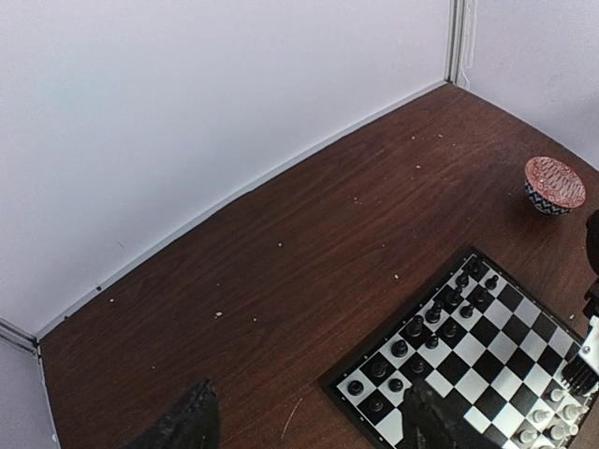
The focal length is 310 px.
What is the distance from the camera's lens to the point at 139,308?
0.45 meters

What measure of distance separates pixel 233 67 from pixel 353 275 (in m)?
0.36

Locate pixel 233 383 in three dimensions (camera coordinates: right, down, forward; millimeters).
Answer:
(-95, 191, 362)

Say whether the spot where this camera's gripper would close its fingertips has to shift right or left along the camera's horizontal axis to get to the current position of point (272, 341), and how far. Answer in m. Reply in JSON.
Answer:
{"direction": "left", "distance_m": 0.047}

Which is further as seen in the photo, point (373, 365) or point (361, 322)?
point (361, 322)

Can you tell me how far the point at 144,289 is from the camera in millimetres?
467

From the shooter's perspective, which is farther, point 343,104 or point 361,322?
point 343,104

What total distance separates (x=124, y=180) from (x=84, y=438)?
1.339 ft

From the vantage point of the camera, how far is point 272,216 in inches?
20.29

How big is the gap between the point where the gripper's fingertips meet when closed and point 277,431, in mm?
291

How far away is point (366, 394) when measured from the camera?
318 millimetres

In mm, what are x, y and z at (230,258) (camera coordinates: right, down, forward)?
(-120, 39, 477)

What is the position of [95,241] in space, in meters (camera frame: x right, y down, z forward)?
(-0.360, 0.014, 0.453)

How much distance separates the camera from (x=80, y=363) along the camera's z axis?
1.304ft

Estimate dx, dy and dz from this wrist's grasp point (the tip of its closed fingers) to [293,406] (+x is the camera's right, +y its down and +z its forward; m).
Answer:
(-0.019, 0.152, 0.243)

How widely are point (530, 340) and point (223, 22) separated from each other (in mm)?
591

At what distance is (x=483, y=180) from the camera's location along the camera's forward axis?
494 mm

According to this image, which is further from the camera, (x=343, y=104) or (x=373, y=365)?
(x=343, y=104)

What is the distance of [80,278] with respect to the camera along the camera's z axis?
0.47 m

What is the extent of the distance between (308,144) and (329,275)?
29.9 centimetres

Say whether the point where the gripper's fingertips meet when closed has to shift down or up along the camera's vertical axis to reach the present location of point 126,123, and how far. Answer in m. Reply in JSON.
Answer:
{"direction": "up", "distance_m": 0.210}

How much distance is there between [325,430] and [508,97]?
818 millimetres

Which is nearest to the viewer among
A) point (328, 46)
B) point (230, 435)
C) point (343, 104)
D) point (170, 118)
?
point (230, 435)

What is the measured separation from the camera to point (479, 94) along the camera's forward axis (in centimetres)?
71.2

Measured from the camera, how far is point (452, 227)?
44.8 cm

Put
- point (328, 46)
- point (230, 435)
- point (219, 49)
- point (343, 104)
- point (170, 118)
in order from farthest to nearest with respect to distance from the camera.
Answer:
point (343, 104) > point (328, 46) > point (170, 118) > point (219, 49) > point (230, 435)

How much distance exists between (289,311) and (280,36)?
0.42m
